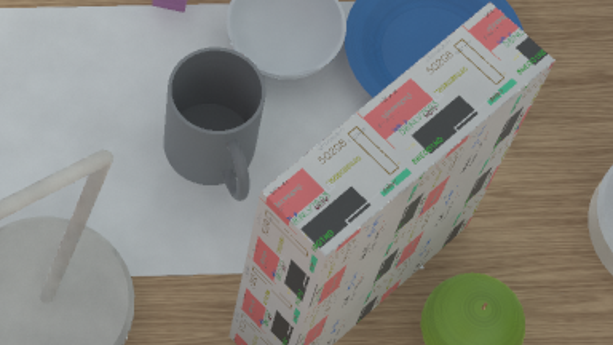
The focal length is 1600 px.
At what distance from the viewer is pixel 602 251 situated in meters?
1.345

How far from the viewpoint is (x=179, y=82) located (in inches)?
51.38

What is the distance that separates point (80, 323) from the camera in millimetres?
1262

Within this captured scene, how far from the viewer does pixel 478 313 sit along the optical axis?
4.087 feet

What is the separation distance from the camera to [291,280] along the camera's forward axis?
109.4 cm

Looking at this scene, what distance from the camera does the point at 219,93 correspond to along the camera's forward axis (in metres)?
1.354

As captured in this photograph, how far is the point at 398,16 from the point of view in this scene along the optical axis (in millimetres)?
1429

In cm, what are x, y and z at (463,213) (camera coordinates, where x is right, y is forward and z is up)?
(12.4, 129.2, -3.2)

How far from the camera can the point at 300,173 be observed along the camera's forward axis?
1.039 metres

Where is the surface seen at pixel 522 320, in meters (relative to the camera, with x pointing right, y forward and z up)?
(0.167, 1.266, -0.114)

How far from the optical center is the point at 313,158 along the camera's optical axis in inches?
41.10
